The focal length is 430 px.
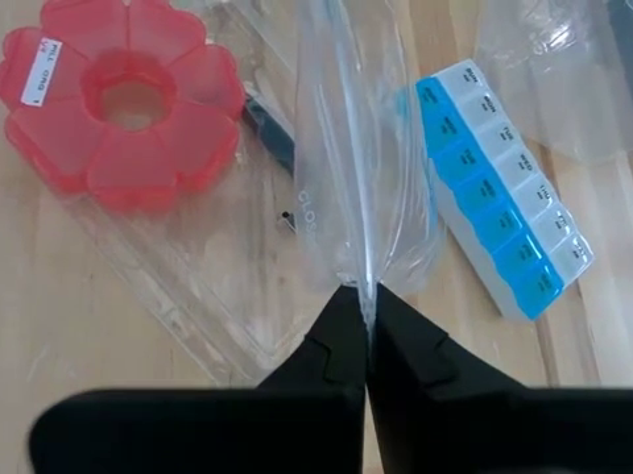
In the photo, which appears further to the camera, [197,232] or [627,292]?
[627,292]

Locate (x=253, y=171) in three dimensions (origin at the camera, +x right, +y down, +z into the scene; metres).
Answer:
(-0.041, -0.043, 0.282)

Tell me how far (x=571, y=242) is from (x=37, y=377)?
361 millimetres

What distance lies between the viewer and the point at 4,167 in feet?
0.761

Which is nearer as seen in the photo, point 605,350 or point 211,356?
point 211,356

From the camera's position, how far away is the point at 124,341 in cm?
23.3

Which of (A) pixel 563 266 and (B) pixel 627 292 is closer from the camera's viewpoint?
(A) pixel 563 266

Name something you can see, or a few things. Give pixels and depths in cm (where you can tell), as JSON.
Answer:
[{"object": "red round pill organiser", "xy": [118, 98], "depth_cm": 25.1}, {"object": "blue-and-white pill box", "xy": [500, 198], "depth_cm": 31.1}, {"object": "clear plastic bag", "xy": [355, 198]}]

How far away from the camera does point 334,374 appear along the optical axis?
0.063 metres

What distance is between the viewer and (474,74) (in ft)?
1.084

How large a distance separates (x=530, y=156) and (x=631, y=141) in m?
0.177

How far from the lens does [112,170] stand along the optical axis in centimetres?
21.9

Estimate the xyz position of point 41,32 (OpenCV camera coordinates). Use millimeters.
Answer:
(-143, -107, 222)

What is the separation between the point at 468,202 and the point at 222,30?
0.692ft

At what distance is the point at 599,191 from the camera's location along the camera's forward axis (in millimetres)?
400

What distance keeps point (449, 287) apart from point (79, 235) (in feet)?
0.803

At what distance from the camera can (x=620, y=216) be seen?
403 mm

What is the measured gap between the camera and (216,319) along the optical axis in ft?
0.830
